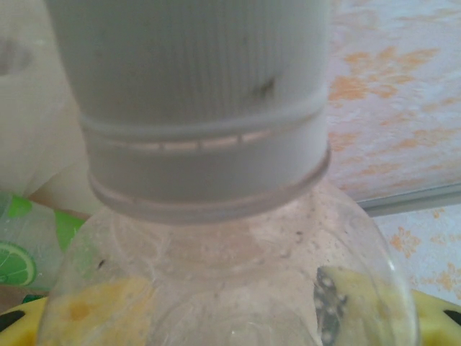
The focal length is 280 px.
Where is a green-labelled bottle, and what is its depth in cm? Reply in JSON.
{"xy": [21, 246], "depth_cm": 18.0}
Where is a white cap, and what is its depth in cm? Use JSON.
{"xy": [195, 108], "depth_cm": 13.7}
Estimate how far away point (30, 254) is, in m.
0.185
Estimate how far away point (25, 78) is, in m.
0.110
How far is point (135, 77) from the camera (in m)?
0.120
